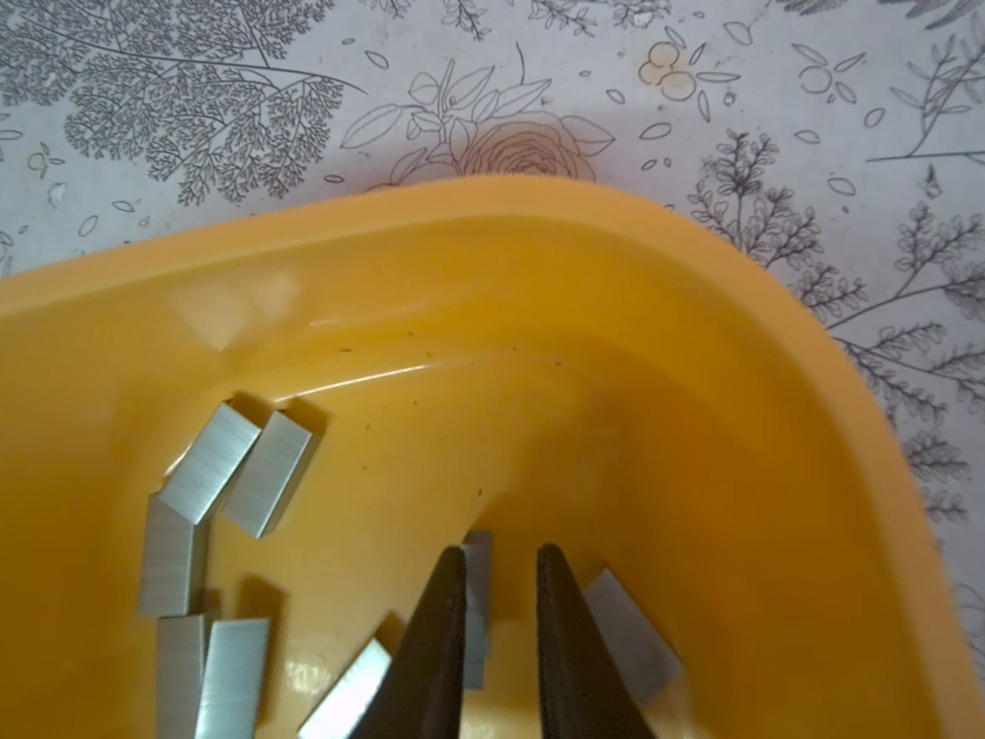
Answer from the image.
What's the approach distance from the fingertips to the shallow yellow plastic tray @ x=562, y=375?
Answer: About 3.6 cm.
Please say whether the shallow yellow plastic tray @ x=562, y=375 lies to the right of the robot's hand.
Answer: Yes.
